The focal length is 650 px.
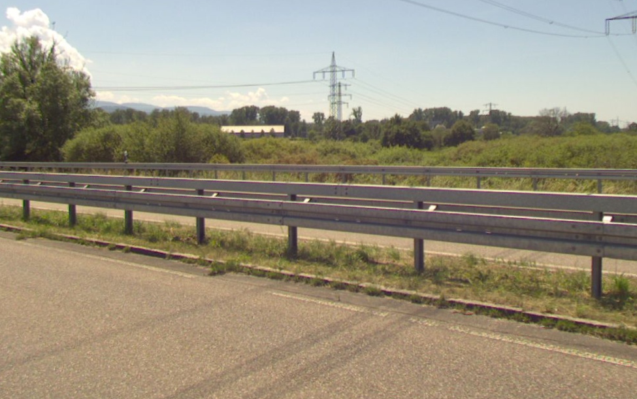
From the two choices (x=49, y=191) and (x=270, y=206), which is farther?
(x=49, y=191)

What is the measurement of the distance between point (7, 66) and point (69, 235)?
5957cm

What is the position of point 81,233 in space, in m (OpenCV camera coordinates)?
(-4.12, 0.55, 11.42)

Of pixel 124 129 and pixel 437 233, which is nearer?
pixel 437 233

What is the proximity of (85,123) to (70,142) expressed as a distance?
13.1 ft

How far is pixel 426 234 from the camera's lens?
6.93 metres

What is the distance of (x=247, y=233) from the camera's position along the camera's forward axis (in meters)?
10.4

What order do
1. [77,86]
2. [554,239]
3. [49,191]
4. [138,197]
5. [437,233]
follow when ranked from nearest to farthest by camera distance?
1. [554,239]
2. [437,233]
3. [138,197]
4. [49,191]
5. [77,86]

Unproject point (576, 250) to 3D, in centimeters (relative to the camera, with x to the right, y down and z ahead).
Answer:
(231, 43, 589)

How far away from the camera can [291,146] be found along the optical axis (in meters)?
62.9

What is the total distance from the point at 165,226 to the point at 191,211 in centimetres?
225

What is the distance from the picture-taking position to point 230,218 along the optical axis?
9058 millimetres

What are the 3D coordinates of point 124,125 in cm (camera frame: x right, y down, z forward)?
(-1705, -631, 5701)

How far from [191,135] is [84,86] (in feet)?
67.1

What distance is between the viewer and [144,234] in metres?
11.4

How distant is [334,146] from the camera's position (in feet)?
205

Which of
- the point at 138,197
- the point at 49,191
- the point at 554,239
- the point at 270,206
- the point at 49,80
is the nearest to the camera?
the point at 554,239

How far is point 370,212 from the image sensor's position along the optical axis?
743 cm

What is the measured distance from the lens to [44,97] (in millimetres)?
61426

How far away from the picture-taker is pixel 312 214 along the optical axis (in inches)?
320

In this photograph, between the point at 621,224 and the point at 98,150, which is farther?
the point at 98,150

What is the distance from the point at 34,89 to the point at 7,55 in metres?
6.63

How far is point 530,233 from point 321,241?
16.0ft
